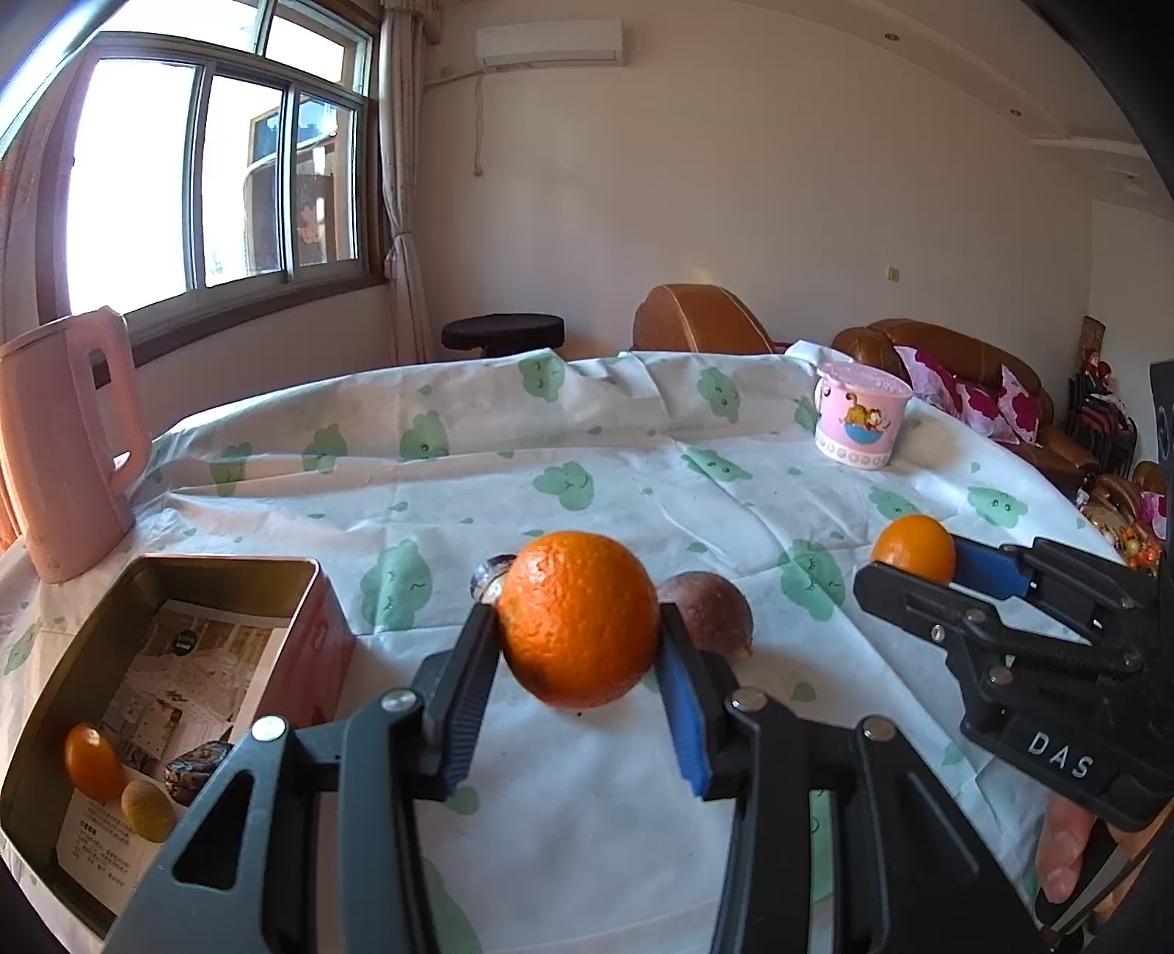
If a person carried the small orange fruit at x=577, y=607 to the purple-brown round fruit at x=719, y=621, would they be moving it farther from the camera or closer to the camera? farther
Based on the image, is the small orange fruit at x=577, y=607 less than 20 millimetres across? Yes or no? no
